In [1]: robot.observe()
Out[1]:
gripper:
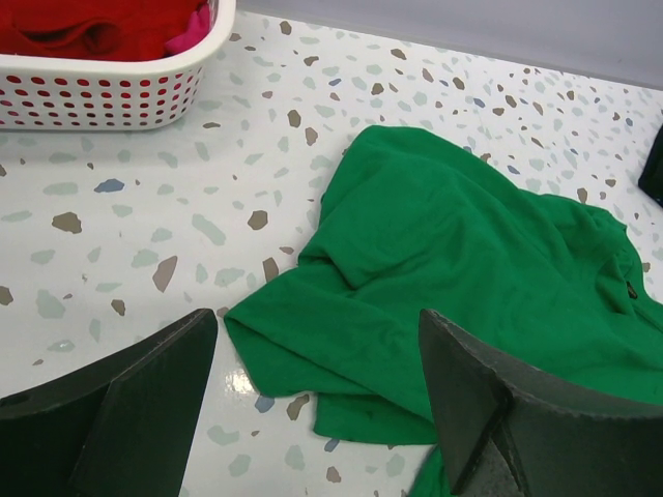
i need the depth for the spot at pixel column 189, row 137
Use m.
0.33
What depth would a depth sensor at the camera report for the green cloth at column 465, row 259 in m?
0.31
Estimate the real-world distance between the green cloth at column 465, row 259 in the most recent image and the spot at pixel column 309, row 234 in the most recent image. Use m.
0.12
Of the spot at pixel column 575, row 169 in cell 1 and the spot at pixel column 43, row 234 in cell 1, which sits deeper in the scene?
spot at pixel column 575, row 169 in cell 1
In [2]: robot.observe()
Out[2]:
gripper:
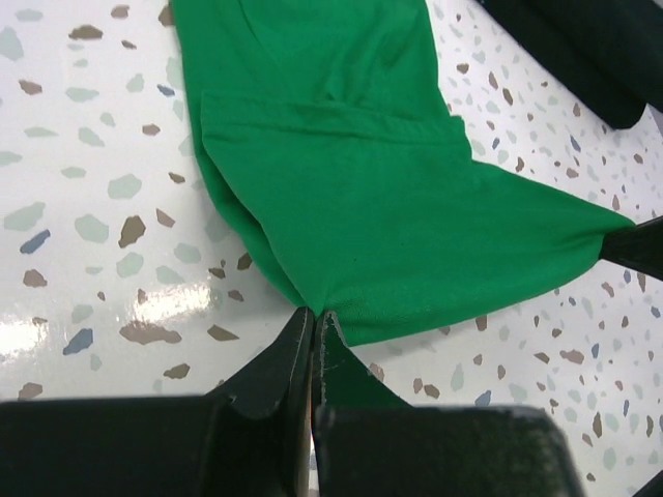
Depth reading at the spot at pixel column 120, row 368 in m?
0.21
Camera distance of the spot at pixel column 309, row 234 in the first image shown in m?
0.33
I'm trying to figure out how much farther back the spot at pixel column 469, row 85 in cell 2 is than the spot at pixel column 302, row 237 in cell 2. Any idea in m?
0.15
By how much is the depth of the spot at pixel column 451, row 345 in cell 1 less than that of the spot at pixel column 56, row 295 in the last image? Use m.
0.10
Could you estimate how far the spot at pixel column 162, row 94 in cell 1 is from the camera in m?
0.28
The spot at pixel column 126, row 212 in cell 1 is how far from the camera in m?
0.29
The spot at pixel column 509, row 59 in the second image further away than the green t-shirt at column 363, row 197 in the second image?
Yes
